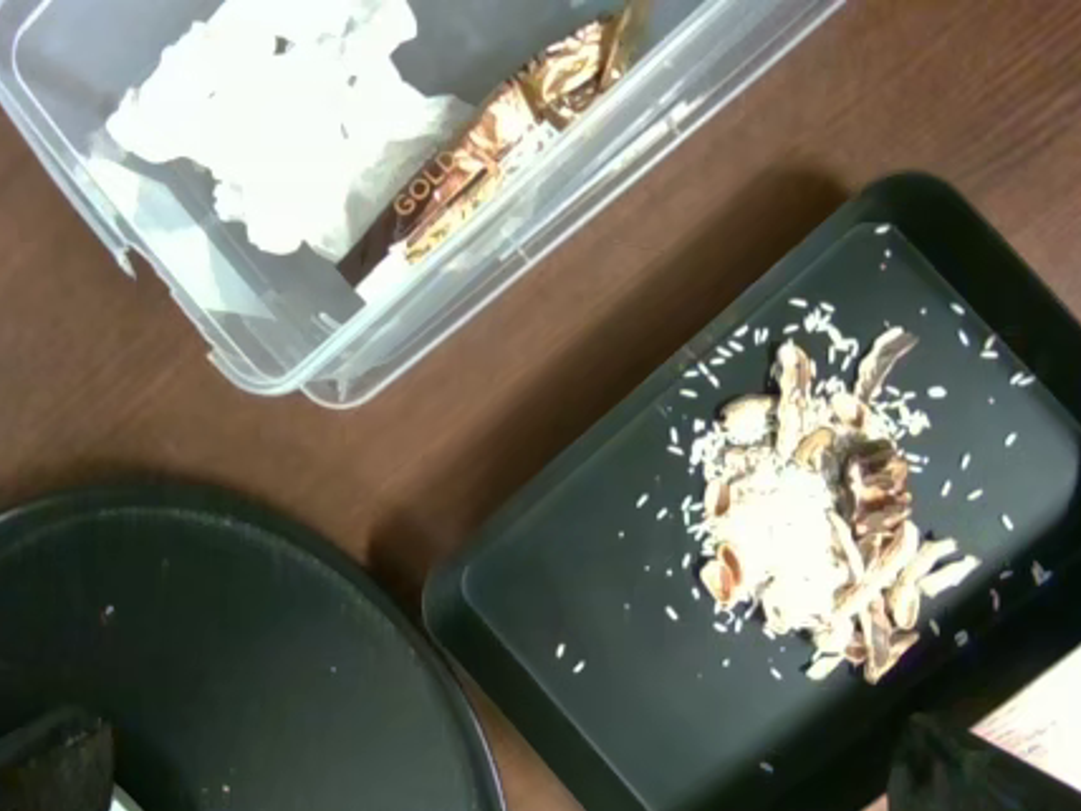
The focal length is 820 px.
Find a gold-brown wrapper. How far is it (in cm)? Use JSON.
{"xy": [567, 77], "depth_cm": 33.7}
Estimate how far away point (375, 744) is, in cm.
39.0
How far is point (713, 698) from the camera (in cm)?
36.7
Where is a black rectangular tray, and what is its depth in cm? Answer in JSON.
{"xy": [718, 756], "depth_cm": 36.8}
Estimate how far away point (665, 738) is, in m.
0.371
